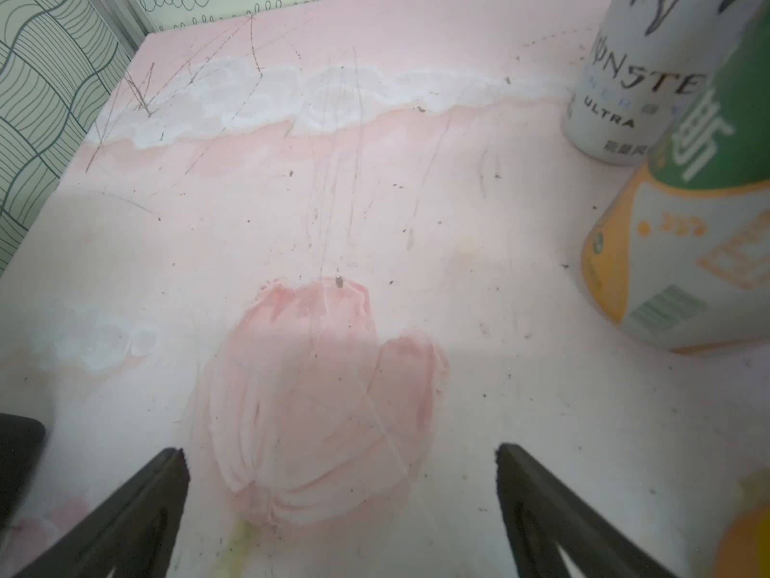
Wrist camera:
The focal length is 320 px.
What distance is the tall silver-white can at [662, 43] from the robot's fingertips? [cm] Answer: 18.2 centimeters
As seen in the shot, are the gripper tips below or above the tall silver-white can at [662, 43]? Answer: below
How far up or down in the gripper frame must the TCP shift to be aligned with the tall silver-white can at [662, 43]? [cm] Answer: 10.8 centimeters up
